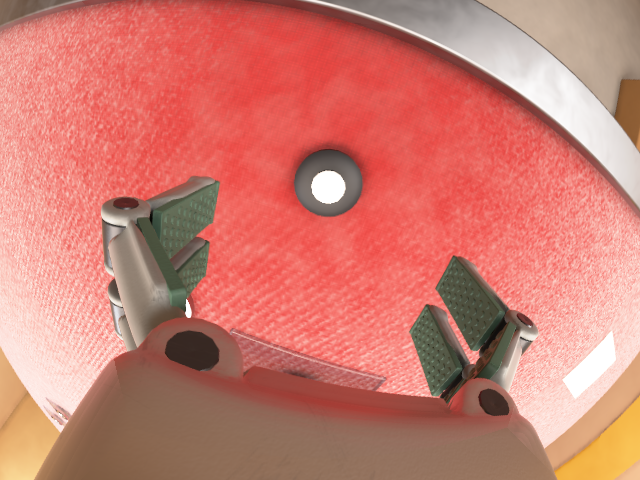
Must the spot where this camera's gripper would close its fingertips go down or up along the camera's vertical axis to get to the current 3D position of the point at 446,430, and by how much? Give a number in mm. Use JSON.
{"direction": "down", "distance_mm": 17}

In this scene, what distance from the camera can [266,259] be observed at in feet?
1.079

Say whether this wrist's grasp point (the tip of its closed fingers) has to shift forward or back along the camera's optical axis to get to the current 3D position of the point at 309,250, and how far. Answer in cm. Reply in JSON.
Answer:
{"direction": "forward", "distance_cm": 19.4}

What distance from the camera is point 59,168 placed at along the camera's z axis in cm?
28.3

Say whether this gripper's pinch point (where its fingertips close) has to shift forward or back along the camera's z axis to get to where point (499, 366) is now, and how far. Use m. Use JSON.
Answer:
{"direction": "back", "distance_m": 0.075}

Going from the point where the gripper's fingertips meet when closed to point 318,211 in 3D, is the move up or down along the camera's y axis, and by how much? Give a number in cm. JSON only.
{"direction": "up", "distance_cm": 4.2}

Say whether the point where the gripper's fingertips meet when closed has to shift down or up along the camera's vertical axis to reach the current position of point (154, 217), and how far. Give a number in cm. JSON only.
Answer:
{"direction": "up", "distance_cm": 1.9}

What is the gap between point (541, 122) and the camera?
24.4 centimetres

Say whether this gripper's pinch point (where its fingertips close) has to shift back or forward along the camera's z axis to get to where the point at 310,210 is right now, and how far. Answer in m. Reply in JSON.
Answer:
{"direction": "forward", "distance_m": 0.157}

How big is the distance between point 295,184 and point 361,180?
0.067 metres

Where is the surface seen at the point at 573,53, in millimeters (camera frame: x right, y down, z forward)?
(1227, -902, 710)

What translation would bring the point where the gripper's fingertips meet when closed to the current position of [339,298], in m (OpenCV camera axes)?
(0.022, 0.062, 0.219)

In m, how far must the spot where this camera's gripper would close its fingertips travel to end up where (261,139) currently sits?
0.197

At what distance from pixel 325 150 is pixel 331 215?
6.7 centimetres

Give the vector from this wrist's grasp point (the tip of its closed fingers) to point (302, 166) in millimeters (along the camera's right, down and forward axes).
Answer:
(-20, -85, 138)

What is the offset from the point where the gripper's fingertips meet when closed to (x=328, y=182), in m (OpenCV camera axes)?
(0.005, -0.068, 0.133)

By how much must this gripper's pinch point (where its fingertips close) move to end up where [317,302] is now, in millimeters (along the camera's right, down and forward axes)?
(-6, 68, 223)

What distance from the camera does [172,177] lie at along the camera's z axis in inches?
11.45

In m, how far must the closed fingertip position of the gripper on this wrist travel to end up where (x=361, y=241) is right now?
0.192

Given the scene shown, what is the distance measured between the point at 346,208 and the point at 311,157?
6.3 centimetres
